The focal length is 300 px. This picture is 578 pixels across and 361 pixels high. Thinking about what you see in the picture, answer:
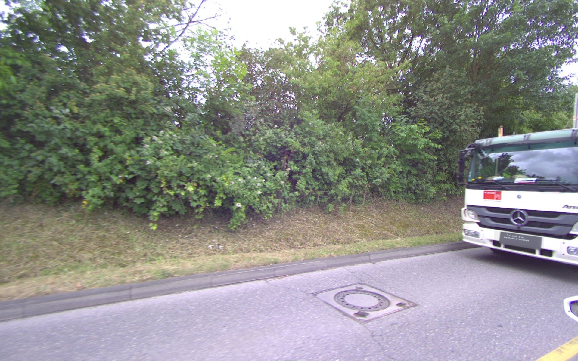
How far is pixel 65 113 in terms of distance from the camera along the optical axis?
18.5ft

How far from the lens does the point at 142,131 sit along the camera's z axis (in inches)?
245

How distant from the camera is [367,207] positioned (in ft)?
29.3

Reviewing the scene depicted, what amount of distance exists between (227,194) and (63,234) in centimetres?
287

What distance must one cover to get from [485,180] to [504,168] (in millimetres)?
1185

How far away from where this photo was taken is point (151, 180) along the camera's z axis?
570cm

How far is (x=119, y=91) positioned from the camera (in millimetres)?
5413

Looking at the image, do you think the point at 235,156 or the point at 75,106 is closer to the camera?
the point at 75,106

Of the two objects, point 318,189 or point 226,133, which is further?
point 318,189

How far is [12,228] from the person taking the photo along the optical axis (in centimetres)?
498

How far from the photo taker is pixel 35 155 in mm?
5140

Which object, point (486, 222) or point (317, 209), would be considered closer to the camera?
point (486, 222)

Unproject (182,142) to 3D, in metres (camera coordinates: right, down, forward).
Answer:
(-2.33, -0.84, 6.39)

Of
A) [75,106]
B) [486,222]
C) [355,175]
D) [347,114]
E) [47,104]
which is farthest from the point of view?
[347,114]

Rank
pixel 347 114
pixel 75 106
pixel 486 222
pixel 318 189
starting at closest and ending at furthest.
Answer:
pixel 75 106
pixel 486 222
pixel 318 189
pixel 347 114

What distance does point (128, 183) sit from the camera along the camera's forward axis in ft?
19.5

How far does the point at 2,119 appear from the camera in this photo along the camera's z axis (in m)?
5.69

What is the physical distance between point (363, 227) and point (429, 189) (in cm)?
345

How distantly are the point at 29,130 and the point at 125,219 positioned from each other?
212 centimetres

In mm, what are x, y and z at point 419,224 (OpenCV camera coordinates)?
(3835, 1217, 8891)

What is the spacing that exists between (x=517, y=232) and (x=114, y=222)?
306 inches

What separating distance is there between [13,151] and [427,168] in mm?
10776

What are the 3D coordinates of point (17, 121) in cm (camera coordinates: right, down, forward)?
(-486, -105, 527)
